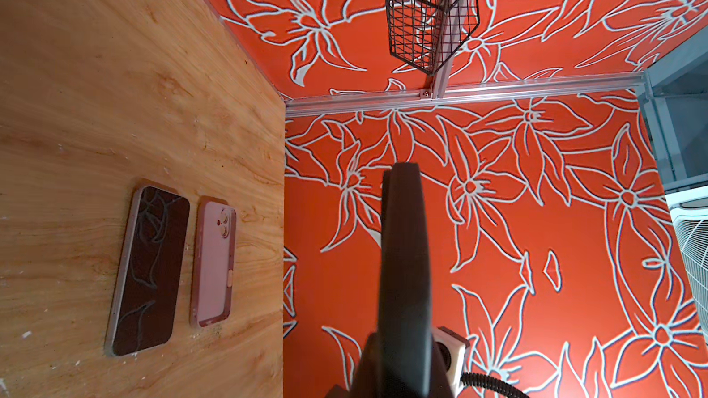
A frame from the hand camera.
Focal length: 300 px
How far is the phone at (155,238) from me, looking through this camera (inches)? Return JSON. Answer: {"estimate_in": 12.2}
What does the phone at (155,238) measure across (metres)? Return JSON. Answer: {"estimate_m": 0.065}
